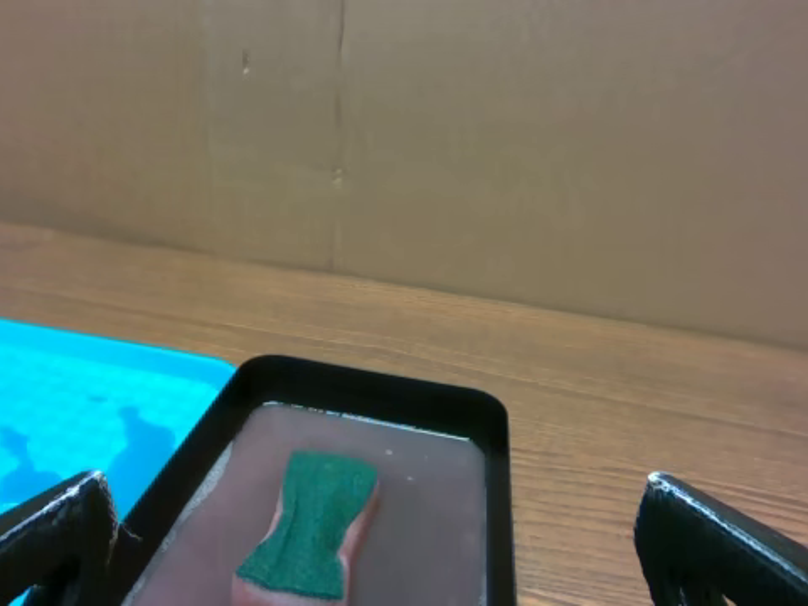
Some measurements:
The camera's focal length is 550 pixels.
**Question:** left or right of the jaws: the green sponge @ (330,482)
Tell me briefly.
**Answer:** Left, no doubt.

**Question:** Along the gripper's forward direction, how far do the fingertips have left to the green sponge @ (330,482)? Give it in mm. Tell me briefly.
**Answer:** Still 170 mm.

